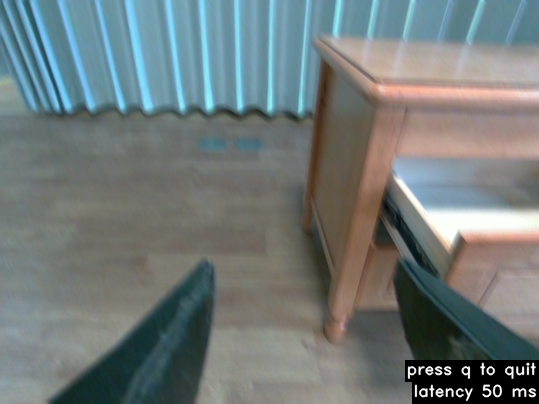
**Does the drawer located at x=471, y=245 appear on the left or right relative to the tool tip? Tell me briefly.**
Right!

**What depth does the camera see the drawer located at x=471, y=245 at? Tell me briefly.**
It's roughly 0.294 meters from the lens.

